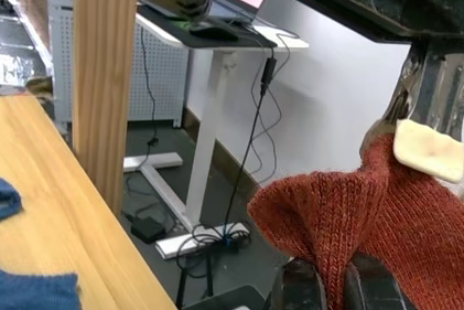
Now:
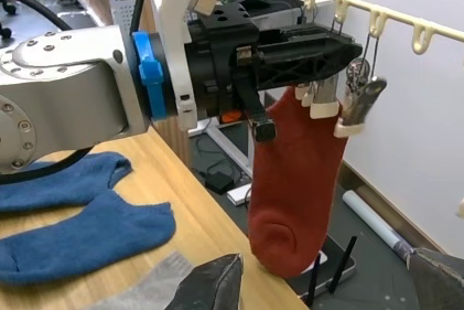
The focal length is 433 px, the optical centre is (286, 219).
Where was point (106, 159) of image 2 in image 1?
out of view
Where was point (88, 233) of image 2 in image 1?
out of view
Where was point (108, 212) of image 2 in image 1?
out of view
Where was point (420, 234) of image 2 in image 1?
out of view
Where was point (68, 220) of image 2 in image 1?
out of view
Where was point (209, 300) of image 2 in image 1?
on the gripper
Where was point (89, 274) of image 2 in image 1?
out of view
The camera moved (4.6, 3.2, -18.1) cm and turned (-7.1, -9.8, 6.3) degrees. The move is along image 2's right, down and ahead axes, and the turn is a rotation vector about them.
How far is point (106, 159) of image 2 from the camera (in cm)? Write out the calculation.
Match in image 1: out of view, so can't triangulate
Estimated depth ≈ 54.6 cm
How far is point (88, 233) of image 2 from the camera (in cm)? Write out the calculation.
Match in image 1: out of view, so can't triangulate
Estimated depth ≈ 44.9 cm
